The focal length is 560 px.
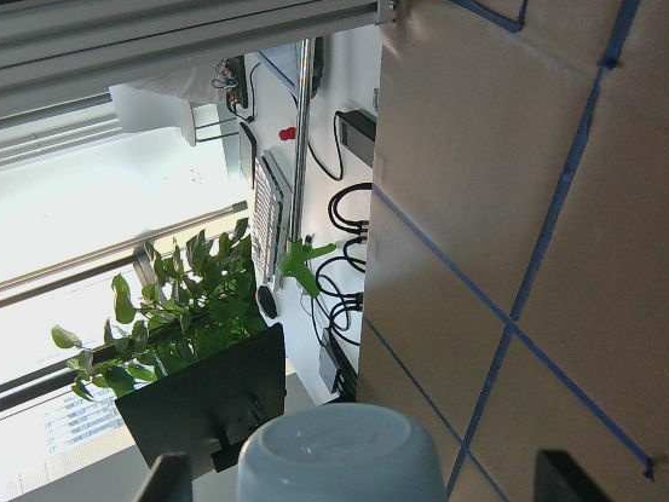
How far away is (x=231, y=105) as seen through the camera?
1.242 meters

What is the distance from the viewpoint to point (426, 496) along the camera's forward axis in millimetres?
147

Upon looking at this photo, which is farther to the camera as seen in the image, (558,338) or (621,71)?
(558,338)

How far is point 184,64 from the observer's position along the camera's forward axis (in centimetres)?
42.7

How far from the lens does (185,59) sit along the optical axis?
1.394 feet

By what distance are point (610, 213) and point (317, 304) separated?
0.885 m

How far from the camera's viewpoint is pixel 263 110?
1126 mm

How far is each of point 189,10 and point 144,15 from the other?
0.032m

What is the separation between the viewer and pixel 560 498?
13.0 centimetres

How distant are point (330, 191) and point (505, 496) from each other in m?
0.543

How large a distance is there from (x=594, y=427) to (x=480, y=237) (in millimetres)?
186

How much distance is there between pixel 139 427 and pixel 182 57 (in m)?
0.777

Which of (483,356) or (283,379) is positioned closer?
(483,356)

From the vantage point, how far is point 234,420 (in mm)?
1145

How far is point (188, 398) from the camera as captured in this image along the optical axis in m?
1.013

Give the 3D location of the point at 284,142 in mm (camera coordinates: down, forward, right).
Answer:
(-208, 1075, -95)

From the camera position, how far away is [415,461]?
0.148m

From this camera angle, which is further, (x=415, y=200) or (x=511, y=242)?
(x=415, y=200)

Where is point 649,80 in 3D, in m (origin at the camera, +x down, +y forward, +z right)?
(-0.098, 0.329, 0.181)

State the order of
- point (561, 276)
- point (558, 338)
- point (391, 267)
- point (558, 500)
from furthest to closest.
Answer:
point (391, 267) → point (558, 338) → point (561, 276) → point (558, 500)

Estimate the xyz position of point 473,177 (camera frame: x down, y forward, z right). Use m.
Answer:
(-0.065, 0.498, 0.122)

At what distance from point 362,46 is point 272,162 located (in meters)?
0.477

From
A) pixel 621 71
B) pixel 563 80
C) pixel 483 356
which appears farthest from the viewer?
pixel 483 356
